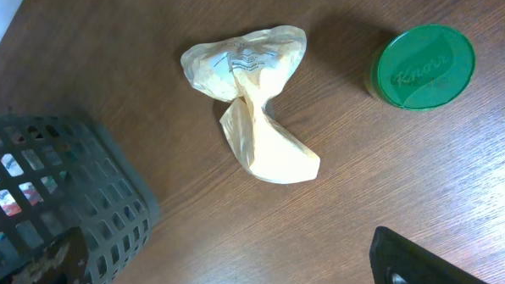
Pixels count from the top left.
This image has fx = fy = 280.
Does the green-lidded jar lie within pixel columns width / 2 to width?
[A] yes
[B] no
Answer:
[A]
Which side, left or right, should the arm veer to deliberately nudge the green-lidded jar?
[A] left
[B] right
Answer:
[B]
